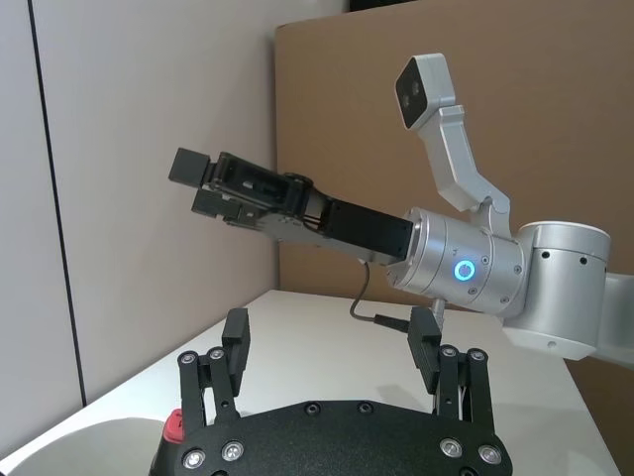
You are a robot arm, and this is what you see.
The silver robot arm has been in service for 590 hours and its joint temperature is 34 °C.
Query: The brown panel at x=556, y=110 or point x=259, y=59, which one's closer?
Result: That would be the brown panel at x=556, y=110.
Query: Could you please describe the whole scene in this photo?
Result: A silver robot arm with a black gripper reaches in from the right over a white table, with a brown panel and a pale wall behind it. In the foreground, the black two-fingered gripper belonging to the camera's own side is open, and a rounded pale object sits at the lower left. A black cable is also visible on the table.
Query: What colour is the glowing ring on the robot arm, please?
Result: Blue.
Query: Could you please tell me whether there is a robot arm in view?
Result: Yes, there is.
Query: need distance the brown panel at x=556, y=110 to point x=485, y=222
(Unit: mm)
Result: Approximately 433 millimeters.
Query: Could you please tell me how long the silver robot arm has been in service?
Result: 590 hours.
